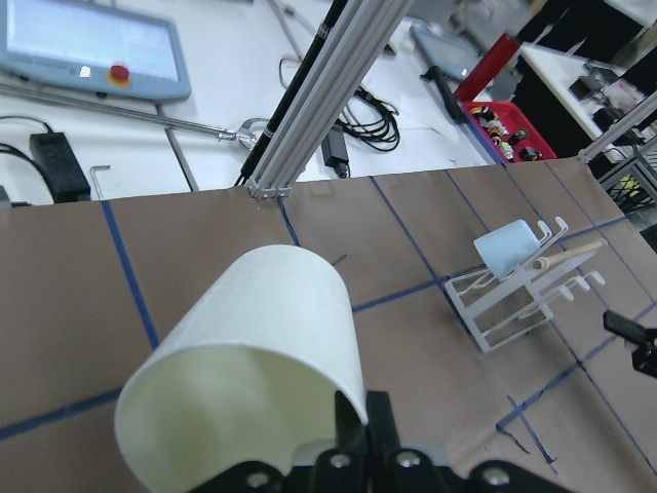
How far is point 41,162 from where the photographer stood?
64.1 cm

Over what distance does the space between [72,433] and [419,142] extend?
3.359ft

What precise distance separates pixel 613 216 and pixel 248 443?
1499 mm

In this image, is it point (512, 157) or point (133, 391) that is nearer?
point (133, 391)

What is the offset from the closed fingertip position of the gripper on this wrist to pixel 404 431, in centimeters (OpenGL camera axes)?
(8.5, -18.5, -47.0)

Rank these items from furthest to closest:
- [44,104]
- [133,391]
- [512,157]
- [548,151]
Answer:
[548,151]
[512,157]
[44,104]
[133,391]

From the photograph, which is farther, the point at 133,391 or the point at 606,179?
the point at 606,179

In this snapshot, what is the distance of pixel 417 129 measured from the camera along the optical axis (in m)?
1.26

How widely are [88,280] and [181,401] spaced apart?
0.42 m

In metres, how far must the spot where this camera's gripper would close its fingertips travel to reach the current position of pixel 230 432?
0.06

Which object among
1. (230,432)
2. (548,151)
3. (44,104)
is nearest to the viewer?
(230,432)

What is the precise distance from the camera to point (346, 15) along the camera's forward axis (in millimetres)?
514

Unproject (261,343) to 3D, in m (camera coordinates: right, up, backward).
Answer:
(-0.019, -0.027, -0.133)

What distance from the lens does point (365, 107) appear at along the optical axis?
1187mm

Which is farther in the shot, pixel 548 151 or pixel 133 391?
pixel 548 151

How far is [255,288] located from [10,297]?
0.44 m

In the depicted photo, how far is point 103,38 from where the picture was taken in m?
0.83

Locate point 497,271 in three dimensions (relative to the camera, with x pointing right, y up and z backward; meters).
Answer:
(0.265, -0.037, -0.760)

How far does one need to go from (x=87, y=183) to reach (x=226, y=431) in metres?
0.58

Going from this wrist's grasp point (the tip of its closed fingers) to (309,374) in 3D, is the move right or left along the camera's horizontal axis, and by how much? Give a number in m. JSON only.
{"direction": "left", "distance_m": 0.021}

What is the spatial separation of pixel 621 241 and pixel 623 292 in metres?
0.22

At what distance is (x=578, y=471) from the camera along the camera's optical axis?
0.75 metres

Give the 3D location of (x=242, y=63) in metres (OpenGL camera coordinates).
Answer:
(-0.193, 0.406, -1.042)

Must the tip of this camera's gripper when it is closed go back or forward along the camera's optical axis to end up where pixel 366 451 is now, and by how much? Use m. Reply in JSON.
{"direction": "back", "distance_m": 0.032}

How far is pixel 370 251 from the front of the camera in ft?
2.60

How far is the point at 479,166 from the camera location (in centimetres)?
115.4

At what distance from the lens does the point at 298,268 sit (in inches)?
7.64
